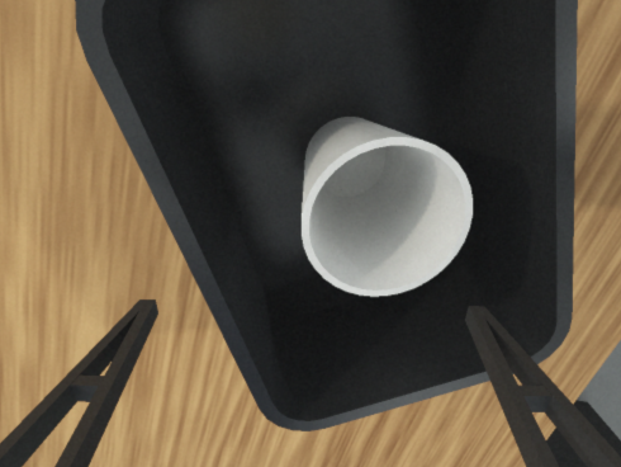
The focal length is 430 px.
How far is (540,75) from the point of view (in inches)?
6.31

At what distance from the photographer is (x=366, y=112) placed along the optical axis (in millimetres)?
235

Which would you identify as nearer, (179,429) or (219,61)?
(219,61)

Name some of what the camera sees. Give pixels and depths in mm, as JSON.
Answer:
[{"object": "bin", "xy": [249, 132], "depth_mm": 232}, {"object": "cup", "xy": [380, 207], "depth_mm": 233}]

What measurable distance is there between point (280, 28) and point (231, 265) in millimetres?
119

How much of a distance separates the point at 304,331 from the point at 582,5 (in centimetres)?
23.9

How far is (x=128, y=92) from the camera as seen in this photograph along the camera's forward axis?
139 millimetres

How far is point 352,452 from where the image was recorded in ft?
1.204

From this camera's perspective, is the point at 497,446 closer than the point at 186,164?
No

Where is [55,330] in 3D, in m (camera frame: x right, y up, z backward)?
(-0.166, -0.063, -0.278)

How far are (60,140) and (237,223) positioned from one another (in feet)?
0.338

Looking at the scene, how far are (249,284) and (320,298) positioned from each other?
6.6cm

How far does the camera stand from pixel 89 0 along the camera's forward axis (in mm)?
126

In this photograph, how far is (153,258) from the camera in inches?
10.36

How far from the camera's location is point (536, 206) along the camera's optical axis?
0.628ft

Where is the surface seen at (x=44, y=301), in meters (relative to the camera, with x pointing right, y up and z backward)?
(-0.166, -0.042, -0.268)

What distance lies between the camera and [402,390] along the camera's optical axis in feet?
0.717

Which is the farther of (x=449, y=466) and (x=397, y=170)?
(x=449, y=466)
